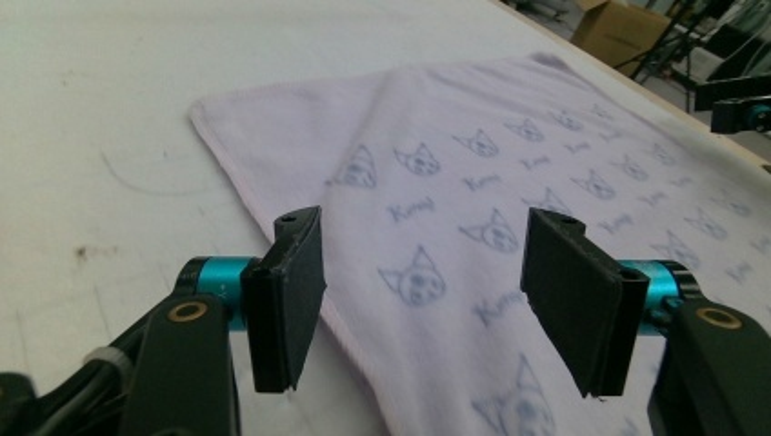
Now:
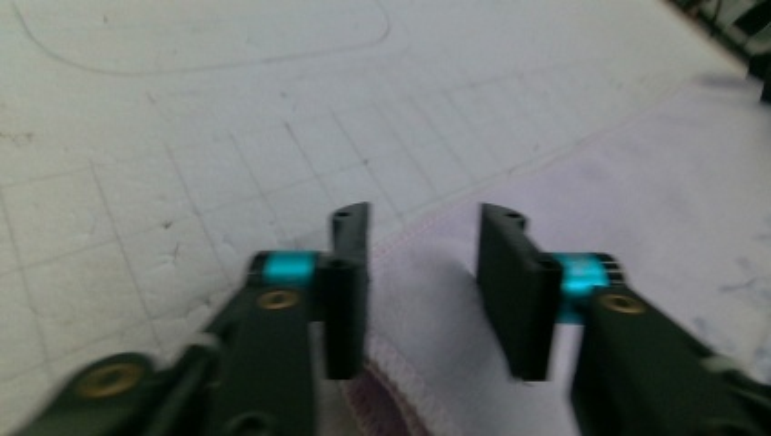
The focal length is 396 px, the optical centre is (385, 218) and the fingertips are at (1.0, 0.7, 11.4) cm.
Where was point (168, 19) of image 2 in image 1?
[210, 147]
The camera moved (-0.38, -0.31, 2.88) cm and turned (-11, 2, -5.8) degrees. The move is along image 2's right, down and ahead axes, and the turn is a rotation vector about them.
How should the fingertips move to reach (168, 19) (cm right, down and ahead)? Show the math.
Same point in image 1: (210, 147)
Lens distortion: small
Without the rotation = (210, 147) rotated by (11, -2, 5.8) degrees = (195, 43)
Shift in x = 195 − 168 = 27 px
Pixels from centre = 195 − 385 = -190 px
Depth = (focal length × move right − pixels from centre × move ahead) / shift = (396 × (-0.38) − (-190) × 2.88) / 27 = (-150.48 − (-547.2)) / 27 = 396.72 / 27 = 14.7 cm
Right of the camera ≈ -8.2 cm
Down from the camera ≈ -7.5 cm
Offset = (right, down, depth) − fingertips = (-8.2, -7.5, 14.7) − (1.0, 0.7, 11.4) = (-9.2, -8.2, 3.3) cm
Would closing now pinch that exact spot? no
